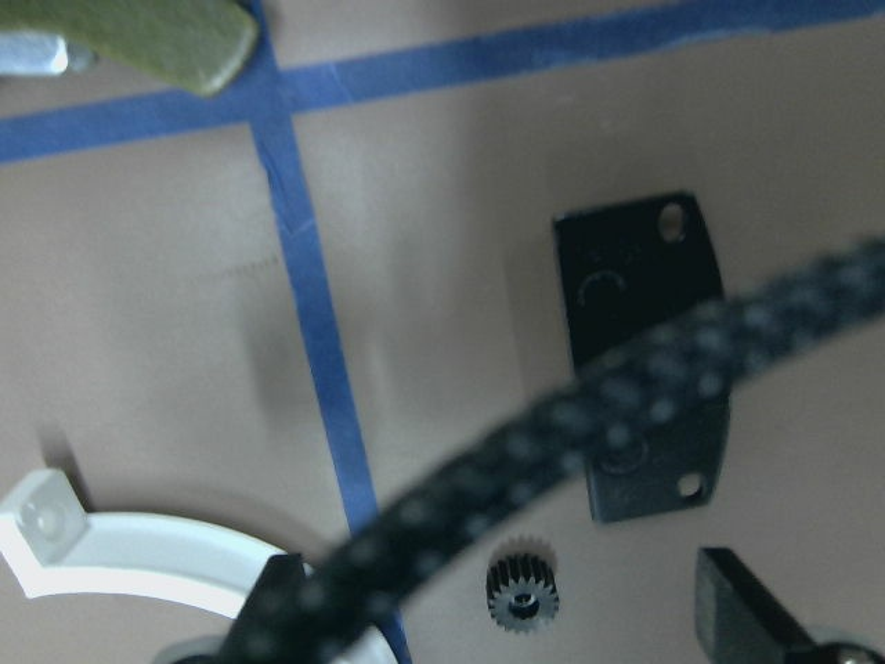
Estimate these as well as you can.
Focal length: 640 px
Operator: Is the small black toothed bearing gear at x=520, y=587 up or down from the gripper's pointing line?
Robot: Go down.
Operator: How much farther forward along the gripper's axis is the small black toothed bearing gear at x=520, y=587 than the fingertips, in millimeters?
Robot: Around 34 millimeters forward.
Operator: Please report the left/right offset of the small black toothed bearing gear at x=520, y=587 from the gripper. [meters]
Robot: 0.010 meters right or so.
